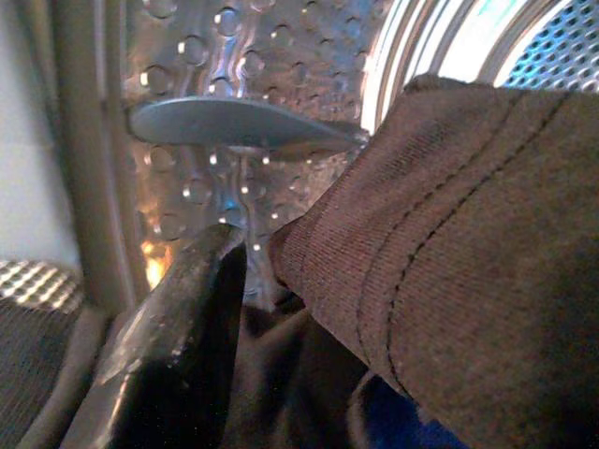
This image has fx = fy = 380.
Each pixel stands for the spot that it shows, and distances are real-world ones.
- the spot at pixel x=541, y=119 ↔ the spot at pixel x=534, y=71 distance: 20 in
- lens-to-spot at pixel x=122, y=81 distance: 10 in
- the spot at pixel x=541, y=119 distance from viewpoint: 2 in
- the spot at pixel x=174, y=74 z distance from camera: 11 in
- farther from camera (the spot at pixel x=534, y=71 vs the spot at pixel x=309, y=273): The spot at pixel x=534, y=71
